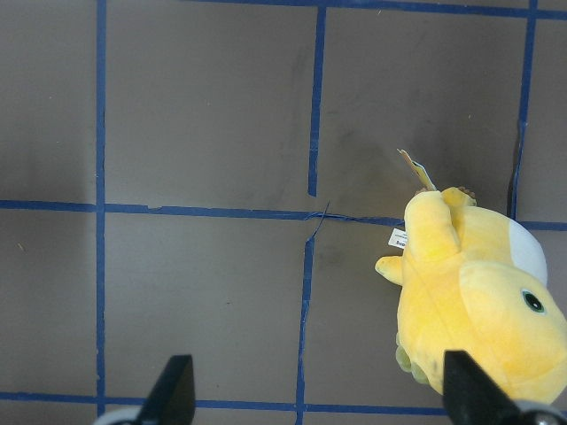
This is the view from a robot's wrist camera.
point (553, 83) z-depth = 18.2 inches
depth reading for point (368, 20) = 17.9 inches
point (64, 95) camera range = 18.1 inches
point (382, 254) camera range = 18.9 inches
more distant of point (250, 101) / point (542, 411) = Point (250, 101)
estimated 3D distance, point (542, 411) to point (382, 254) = 14.9 inches
